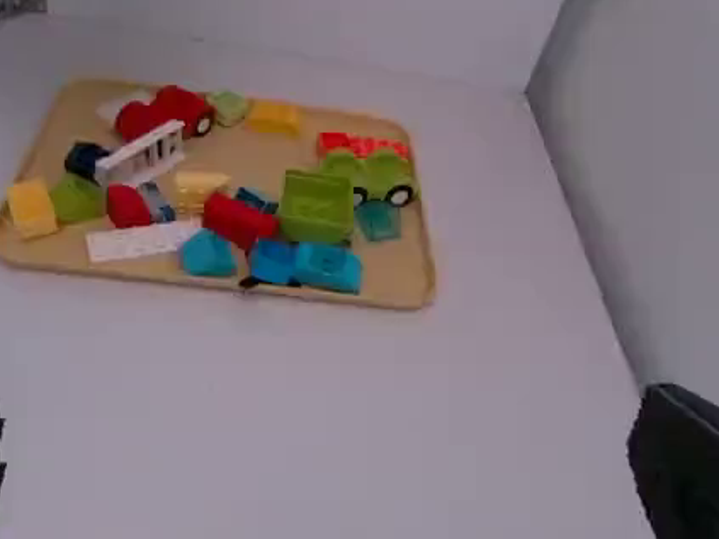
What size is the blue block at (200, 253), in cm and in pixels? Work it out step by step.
True size ≈ 4.2 cm
Edge pixels: (181, 253), (232, 253)
Size in the image = 232 − 181 = 51 px
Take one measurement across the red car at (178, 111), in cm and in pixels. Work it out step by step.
True size ≈ 9.5 cm
Edge pixels: (118, 115), (213, 109)
Size in the image = √((213 − 118)² + (115 − 109)²) = 95 px
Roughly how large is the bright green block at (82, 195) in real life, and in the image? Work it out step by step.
True size ≈ 4.2 cm
Edge pixels: (52, 204), (101, 190)
Size in the image = √((101 − 52)² + (204 − 190)²) = 51 px
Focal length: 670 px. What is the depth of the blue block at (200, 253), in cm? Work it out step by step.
Distance = focal length × true size / size in the image = 670 × 4.2 / 51 = 55.2 cm
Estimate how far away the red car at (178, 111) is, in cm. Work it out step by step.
Distance = focal length × true size / size in the image = 670 × 9.5 / 95 = 67.0 cm
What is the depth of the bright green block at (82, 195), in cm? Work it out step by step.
Distance = focal length × true size / size in the image = 670 × 4.2 / 51 = 55.2 cm
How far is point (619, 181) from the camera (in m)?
0.670
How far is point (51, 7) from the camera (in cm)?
82.4
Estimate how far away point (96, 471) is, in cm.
42.3
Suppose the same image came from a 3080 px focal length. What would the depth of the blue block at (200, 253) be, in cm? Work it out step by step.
Distance = focal length × true size / size in the image = 3080 × 4.2 / 51 = 253.6 cm
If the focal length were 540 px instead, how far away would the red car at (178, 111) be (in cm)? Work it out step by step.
Distance = focal length × true size / size in the image = 540 × 9.5 / 95 = 54.0 cm
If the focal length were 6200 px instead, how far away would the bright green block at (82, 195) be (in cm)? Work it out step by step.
Distance = focal length × true size / size in the image = 6200 × 4.2 / 51 = 510.6 cm
